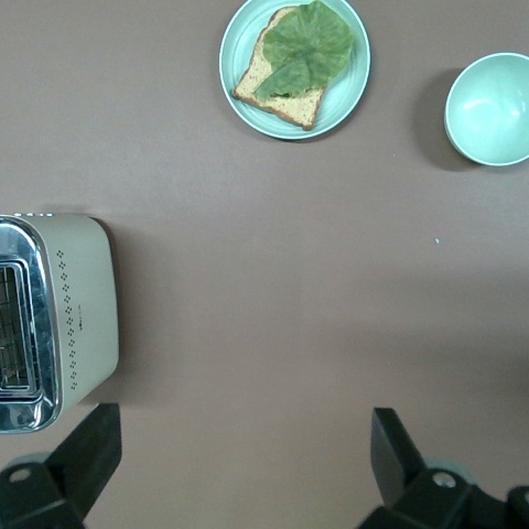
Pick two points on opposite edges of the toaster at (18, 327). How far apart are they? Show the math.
Physical size: about 25.8 cm
Opposite edges: (12, 214), (25, 432)
Size in pixels = sqrt((25 - 12)^2 + (432 - 214)^2) = 218 px
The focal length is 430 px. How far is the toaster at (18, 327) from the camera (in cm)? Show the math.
Distance from the camera = focal length * physical size / size in pixels = 430 * 25.8 / 218 = 50.9 cm
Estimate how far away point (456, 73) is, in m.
0.572
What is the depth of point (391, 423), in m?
0.135
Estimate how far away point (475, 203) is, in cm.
59.0
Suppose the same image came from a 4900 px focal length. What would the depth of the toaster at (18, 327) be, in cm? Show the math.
Distance from the camera = focal length * physical size / size in pixels = 4900 * 25.8 / 218 = 579.9 cm
